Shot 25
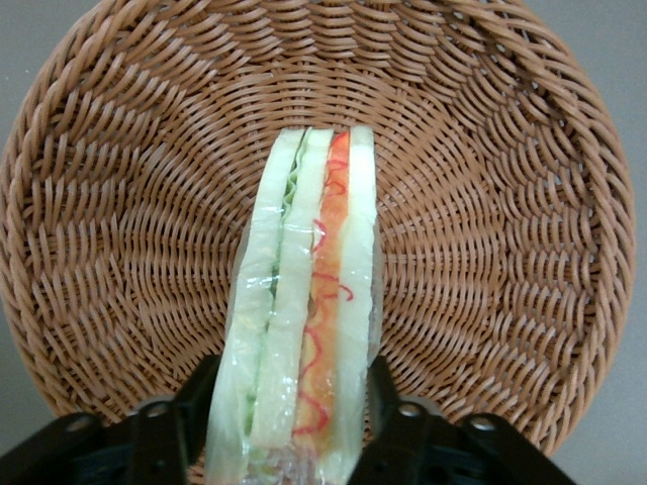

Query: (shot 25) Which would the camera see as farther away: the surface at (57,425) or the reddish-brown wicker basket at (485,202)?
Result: reddish-brown wicker basket at (485,202)
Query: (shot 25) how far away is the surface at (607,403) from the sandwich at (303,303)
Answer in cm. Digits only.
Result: 22.8
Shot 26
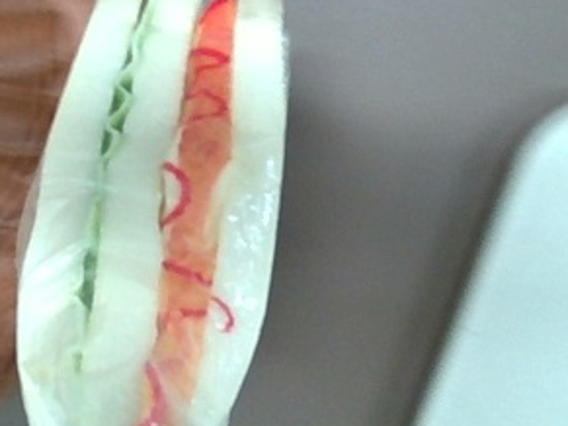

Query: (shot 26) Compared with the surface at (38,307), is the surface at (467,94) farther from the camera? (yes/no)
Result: Yes
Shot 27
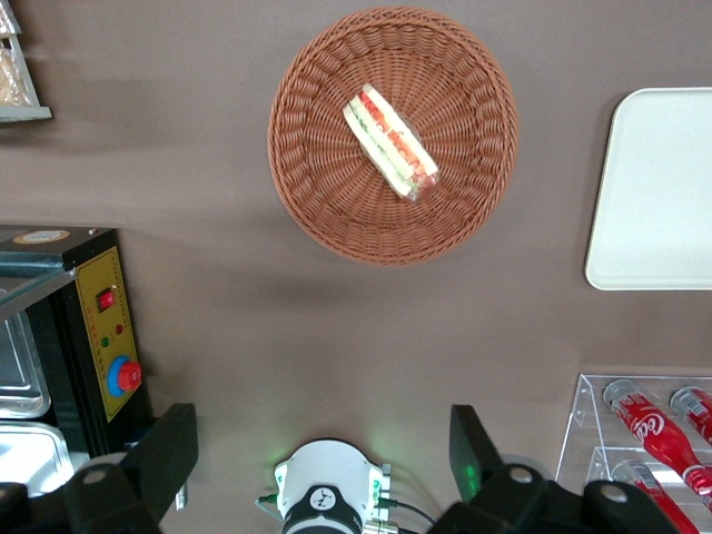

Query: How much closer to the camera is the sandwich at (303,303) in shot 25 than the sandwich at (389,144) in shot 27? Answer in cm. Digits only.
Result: 33.3
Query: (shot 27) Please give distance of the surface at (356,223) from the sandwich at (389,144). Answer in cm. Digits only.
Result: 14.2
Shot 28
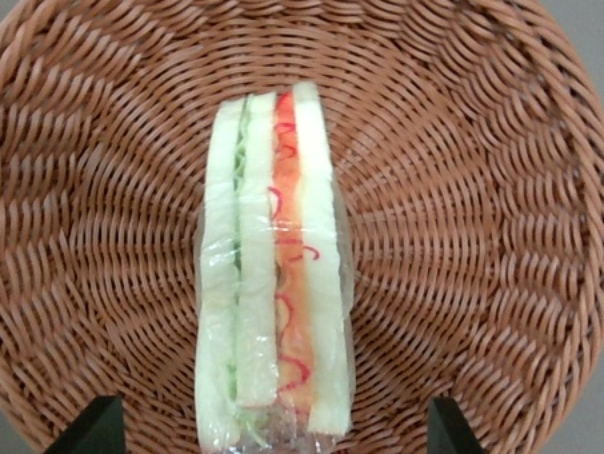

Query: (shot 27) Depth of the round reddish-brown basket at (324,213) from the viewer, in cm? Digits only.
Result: 57.0
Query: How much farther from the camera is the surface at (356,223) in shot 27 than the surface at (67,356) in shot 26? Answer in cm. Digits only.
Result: 45.7
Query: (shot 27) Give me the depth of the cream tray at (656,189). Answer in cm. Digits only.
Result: 56.7
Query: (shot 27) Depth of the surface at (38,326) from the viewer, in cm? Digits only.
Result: 50.8
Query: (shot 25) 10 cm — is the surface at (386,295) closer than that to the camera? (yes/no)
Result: No
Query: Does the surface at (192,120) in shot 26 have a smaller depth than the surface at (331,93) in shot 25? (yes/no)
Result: Yes
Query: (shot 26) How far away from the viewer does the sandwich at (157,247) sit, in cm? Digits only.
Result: 13.7
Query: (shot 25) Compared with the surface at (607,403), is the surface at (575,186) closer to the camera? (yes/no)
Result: Yes
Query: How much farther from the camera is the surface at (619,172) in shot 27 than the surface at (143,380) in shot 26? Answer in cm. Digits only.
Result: 43.3
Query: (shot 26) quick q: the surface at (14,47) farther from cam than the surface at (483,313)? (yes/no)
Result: No
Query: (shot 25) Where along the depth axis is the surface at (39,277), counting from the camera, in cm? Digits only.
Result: 19.5
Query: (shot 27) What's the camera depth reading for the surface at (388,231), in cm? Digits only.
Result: 58.5
